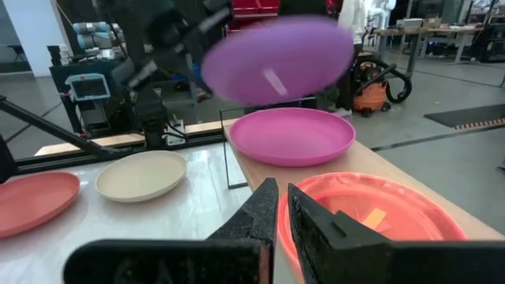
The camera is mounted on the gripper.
forward reach from the jaw tips to the magenta plate at <292, 135>	31.3 centimeters.
the magenta plate at <292, 135> side relative to gripper (left/right)	Right.
